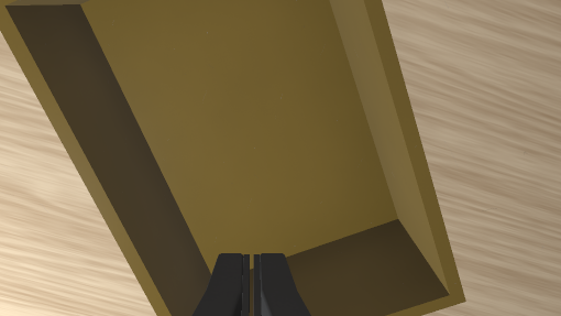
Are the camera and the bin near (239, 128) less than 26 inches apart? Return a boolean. True
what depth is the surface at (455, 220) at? Estimated at 12.0 inches.
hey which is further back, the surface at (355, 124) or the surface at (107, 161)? I'd go with the surface at (355, 124).
